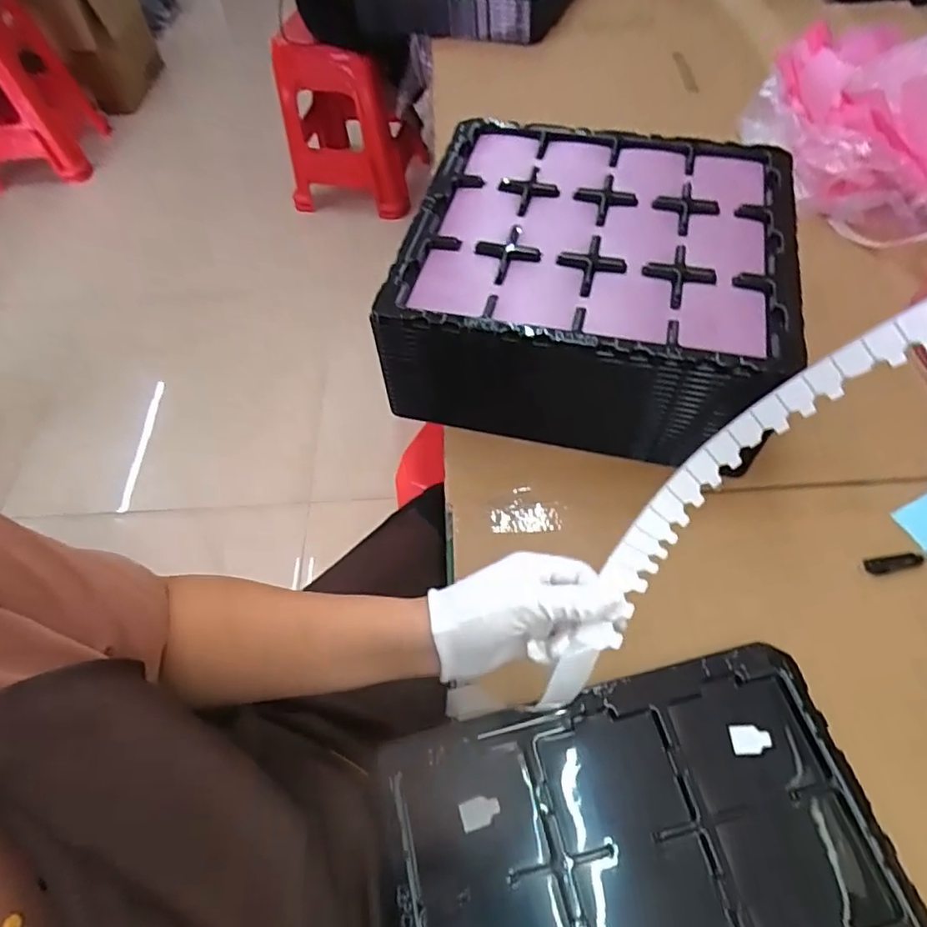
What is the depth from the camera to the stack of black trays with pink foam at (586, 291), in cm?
65.9
